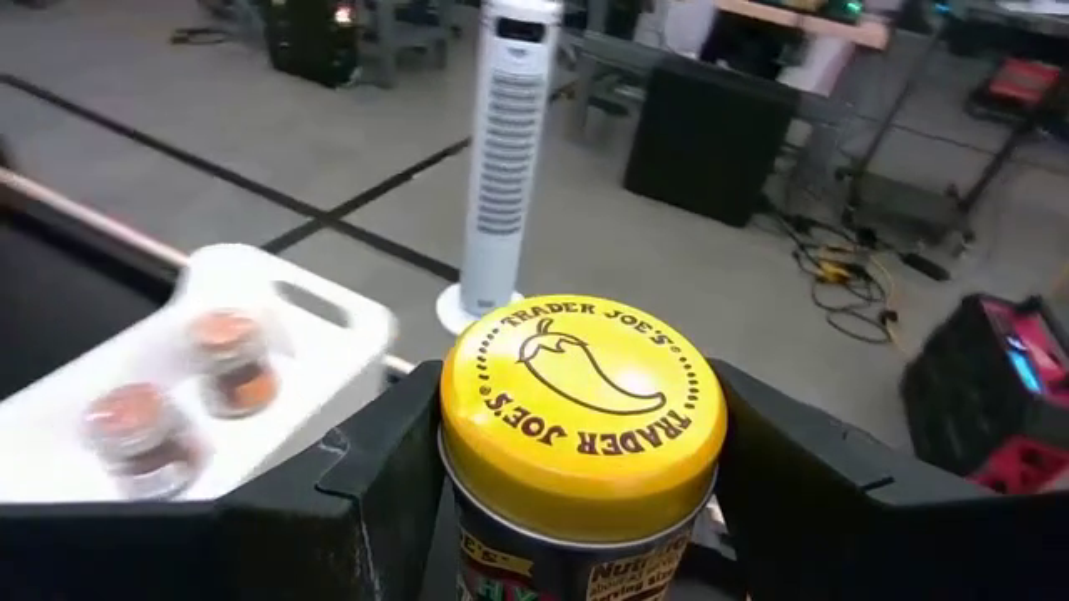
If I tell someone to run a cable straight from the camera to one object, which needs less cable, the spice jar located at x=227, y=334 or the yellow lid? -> The yellow lid
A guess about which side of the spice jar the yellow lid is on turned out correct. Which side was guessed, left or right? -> Right
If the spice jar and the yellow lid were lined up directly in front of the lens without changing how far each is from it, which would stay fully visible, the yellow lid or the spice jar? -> The yellow lid
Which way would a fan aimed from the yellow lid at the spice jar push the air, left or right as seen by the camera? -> Left
